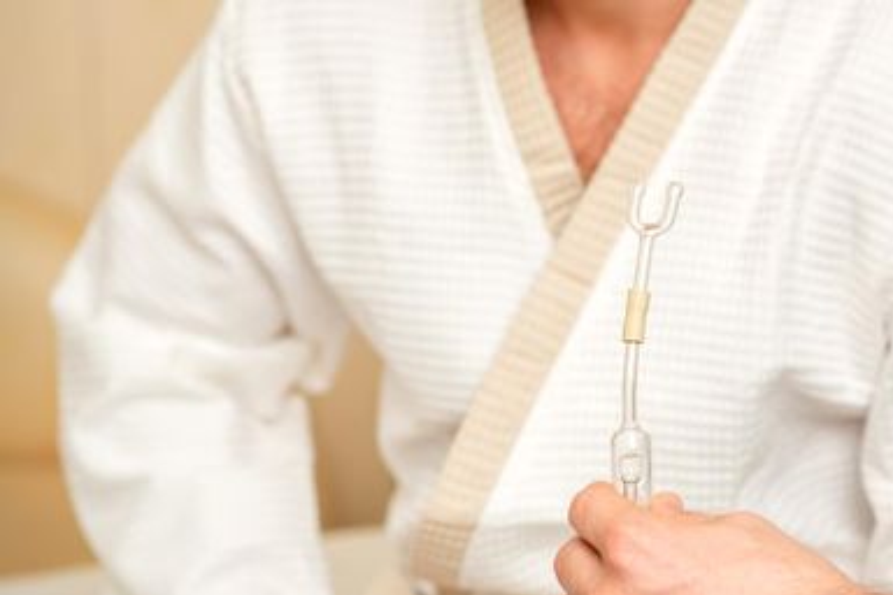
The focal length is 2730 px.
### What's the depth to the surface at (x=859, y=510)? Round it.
Estimated at 132 centimeters.

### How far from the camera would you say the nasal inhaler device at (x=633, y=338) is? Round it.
Depth: 98 centimeters.

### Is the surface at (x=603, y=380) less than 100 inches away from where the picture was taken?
Yes.

